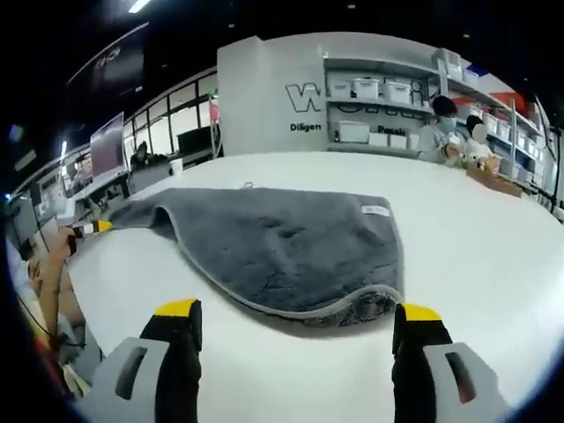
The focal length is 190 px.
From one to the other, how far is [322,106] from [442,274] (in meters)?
2.754

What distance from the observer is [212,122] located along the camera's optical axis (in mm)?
2437

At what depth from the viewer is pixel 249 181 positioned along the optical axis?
0.564 meters

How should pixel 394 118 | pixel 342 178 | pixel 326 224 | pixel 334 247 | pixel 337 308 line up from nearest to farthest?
pixel 337 308 < pixel 334 247 < pixel 326 224 < pixel 342 178 < pixel 394 118

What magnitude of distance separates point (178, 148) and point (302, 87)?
3.246 meters

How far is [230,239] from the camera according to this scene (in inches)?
10.26

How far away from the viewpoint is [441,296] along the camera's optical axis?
0.141m

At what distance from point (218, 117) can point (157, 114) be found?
9.346ft

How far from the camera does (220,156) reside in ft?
9.496

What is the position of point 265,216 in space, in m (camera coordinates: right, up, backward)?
(-0.045, 0.006, -0.318)

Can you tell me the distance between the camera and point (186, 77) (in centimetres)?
265.2

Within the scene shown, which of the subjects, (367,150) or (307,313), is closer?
(307,313)

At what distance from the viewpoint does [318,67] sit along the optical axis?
2.019 m

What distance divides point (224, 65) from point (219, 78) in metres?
0.255

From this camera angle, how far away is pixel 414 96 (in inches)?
71.85

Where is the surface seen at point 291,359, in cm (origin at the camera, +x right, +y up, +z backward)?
(0.0, -10.9, -11.6)

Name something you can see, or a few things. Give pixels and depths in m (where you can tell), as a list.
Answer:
- small white label (375, 211): 0.316 m
- tabletop (467, 238)

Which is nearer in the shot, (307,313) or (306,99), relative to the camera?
(307,313)
